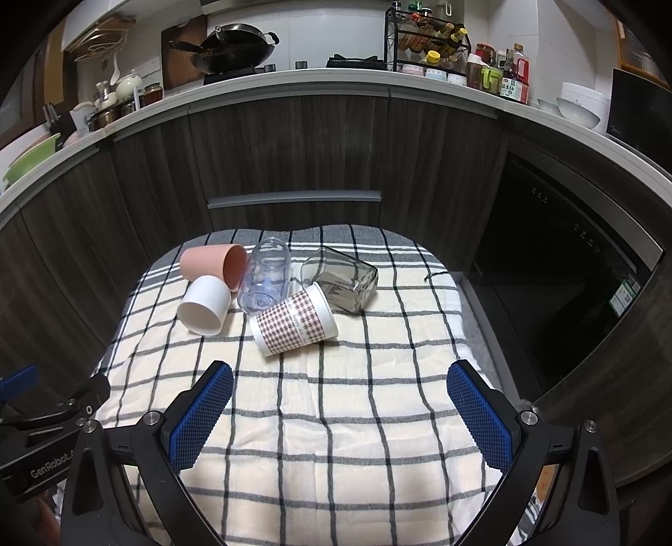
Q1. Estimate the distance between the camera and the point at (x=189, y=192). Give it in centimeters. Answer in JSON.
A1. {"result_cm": 74.9}

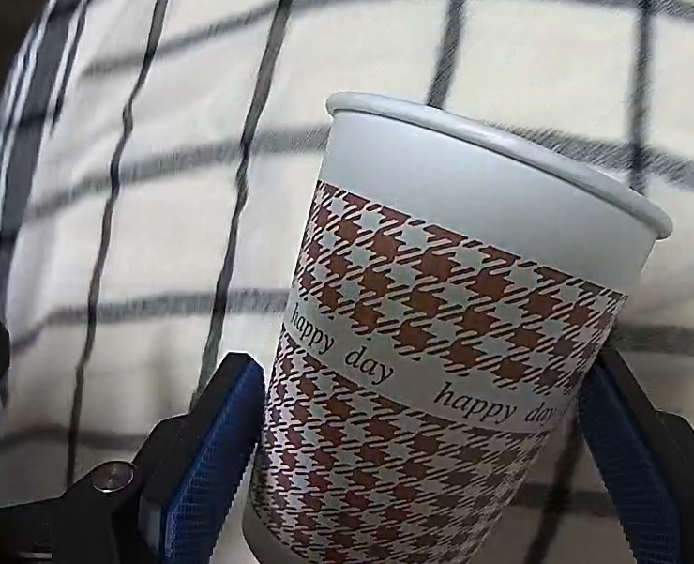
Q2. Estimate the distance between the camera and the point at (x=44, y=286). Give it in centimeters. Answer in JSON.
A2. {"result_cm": 22.3}

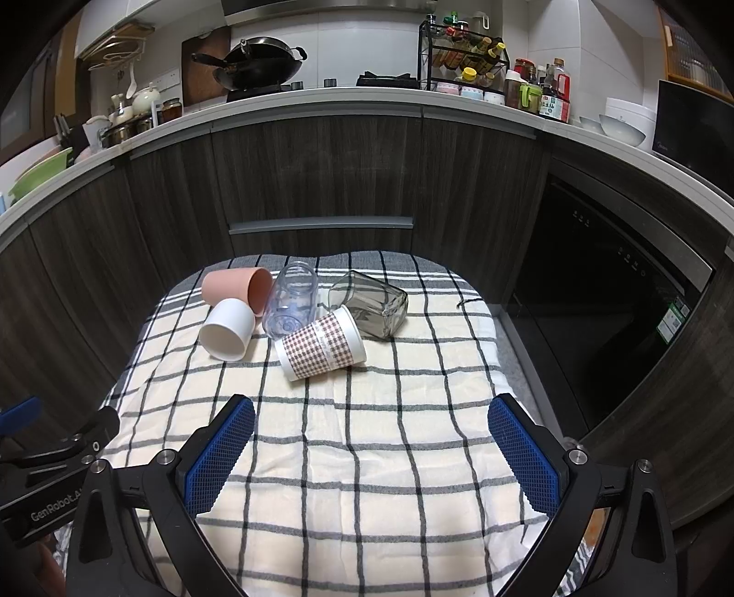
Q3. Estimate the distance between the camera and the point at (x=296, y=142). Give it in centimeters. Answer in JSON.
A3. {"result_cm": 65.5}

